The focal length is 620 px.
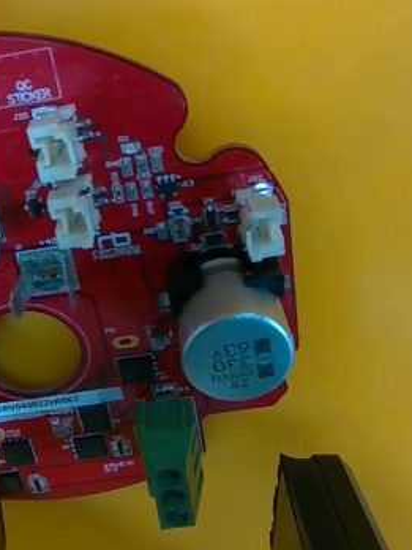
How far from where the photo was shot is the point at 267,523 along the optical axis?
0.135 m

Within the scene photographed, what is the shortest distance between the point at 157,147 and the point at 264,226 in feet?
0.062

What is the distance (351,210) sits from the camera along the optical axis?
0.353 ft

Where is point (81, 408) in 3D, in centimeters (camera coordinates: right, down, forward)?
(-2.2, 2.3, 11.3)

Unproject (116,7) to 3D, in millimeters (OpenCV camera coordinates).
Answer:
(-14, -41, 90)

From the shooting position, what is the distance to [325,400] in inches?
4.86

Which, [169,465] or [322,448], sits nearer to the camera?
[169,465]

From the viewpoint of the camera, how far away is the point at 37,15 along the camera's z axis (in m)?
0.089

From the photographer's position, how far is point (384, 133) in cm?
10.2

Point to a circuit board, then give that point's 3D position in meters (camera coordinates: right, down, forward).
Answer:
(16, 215), at (-0.028, -0.009, 0.090)

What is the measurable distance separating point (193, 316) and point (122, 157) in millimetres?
25

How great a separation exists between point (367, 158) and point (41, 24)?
0.057 m

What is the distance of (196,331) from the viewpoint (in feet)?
0.284

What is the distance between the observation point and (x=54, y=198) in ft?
0.270

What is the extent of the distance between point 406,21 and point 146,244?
2.10 inches

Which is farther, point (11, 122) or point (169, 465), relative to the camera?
point (169, 465)

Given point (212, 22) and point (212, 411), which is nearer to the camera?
point (212, 22)

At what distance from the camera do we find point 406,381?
12.3 cm
